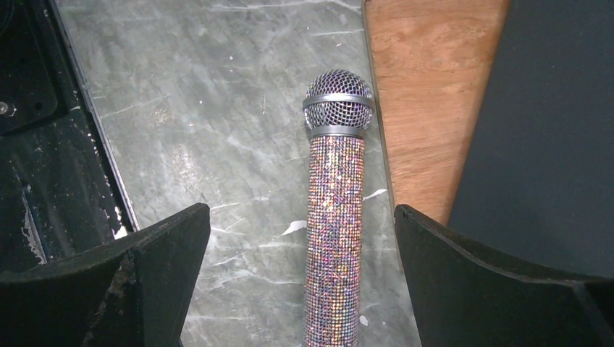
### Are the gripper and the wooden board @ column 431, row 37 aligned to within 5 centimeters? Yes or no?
No.

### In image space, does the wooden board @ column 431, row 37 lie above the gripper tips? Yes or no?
Yes.

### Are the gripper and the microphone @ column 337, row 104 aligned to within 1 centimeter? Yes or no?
No.

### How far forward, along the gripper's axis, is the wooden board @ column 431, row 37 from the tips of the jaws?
Still 0.160 meters.

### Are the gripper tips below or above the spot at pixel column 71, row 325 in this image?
In the image, the gripper tips are above the spot at pixel column 71, row 325.

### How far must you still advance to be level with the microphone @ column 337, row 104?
0.084 meters ahead.

